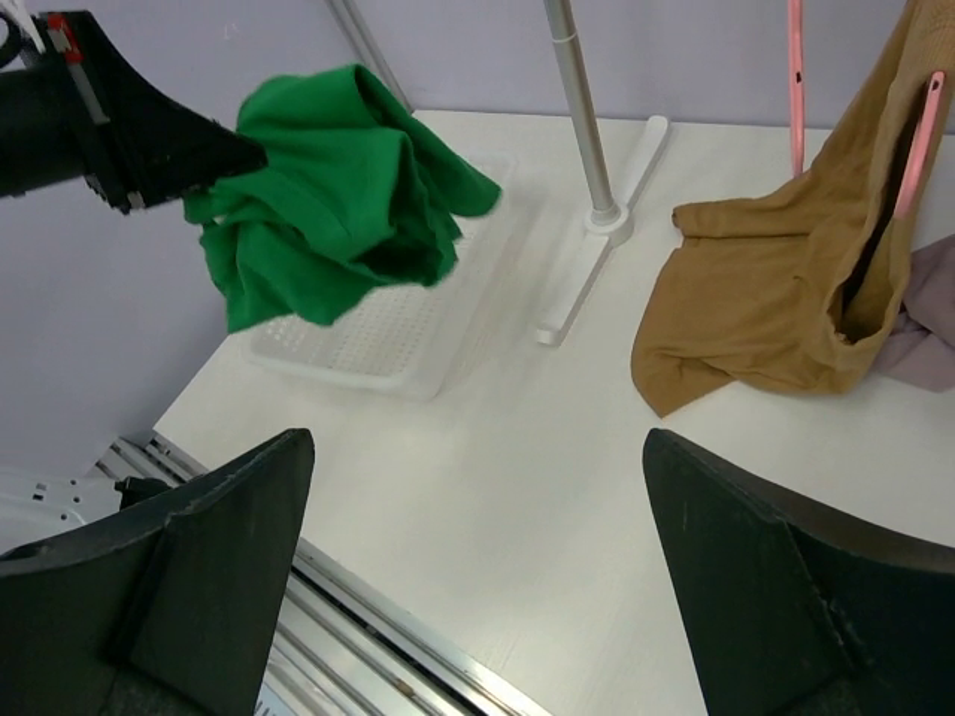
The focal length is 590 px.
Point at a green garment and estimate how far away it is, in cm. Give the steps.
Position in the image: (360, 190)
Edge pixels: (294, 76), (375, 288)
Size in the image = √((375 − 294)² + (288 − 76)²) = 227 px
Physical size ≈ 14.7 cm
Depth = focal length × physical size / size in the image = 590 × 14.7 / 227 = 38.2 cm
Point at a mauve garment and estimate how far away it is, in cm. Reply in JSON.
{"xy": [916, 357], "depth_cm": 48.2}
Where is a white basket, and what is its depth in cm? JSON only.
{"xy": [396, 343], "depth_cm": 74.6}
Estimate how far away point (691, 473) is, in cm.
11.7
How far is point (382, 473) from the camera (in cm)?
65.0
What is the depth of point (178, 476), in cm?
77.2
